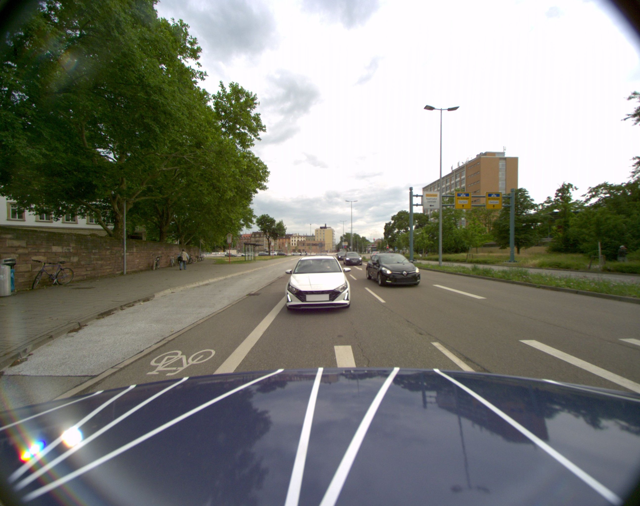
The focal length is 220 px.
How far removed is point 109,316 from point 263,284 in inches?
286

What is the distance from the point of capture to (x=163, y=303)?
782 cm

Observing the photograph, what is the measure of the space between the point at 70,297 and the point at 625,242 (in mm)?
39607

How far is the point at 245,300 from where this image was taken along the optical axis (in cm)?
844

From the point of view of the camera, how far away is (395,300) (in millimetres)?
7501

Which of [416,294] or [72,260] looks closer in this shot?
[416,294]

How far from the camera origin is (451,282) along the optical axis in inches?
433

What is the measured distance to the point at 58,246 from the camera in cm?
952

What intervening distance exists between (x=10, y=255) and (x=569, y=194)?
54.7 meters

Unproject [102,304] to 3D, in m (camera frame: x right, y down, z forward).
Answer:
(-6.75, 1.50, 6.93)

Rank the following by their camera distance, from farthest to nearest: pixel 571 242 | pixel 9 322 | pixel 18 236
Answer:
pixel 571 242 → pixel 18 236 → pixel 9 322

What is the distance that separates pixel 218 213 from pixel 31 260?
547 inches

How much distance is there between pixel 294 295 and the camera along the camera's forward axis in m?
5.83

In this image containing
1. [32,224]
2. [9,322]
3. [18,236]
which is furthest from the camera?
[32,224]

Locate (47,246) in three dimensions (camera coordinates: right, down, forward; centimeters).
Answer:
(-1108, -35, 907)

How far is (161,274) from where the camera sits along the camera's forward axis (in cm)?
1488

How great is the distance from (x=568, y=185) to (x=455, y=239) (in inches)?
771

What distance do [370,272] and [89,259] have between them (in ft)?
46.3

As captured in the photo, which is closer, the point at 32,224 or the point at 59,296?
the point at 59,296

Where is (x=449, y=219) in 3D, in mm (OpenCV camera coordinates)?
(29932, -8419, 52451)

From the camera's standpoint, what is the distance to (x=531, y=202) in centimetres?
3558

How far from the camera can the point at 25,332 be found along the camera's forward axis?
4.55 m

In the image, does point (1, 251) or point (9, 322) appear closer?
point (9, 322)
